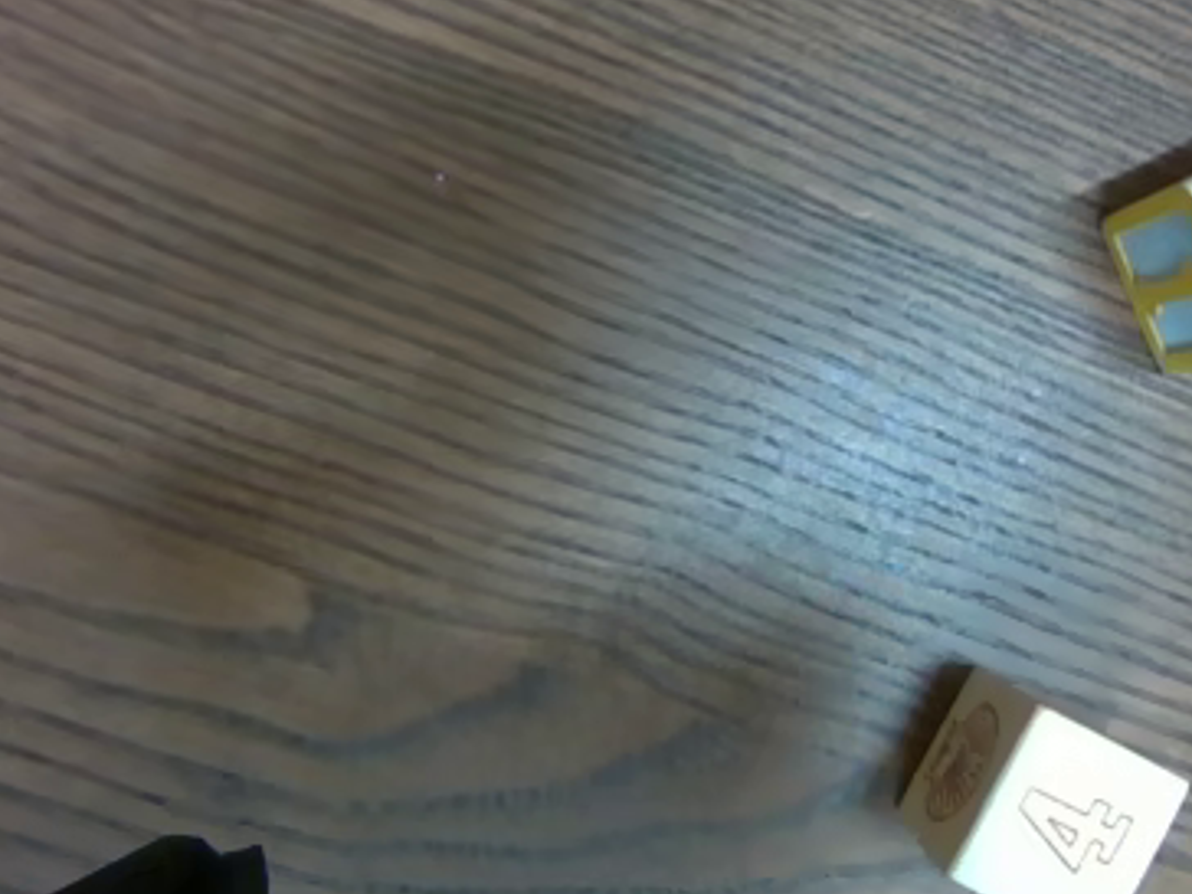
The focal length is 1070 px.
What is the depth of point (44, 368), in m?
0.166
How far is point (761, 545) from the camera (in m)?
0.184
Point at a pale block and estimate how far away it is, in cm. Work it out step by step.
Pixel: (1043, 807)
Edges: (927, 752), (1145, 871)
Apparent span = sqrt((1145 - 927)^2 + (871 - 752)^2) = 248 px
Real span: about 3.9 cm
Distance from the camera = focal length * real span / apparent span = 1070 * 3.9 / 248 = 16.8 cm
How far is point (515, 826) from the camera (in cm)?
18.1
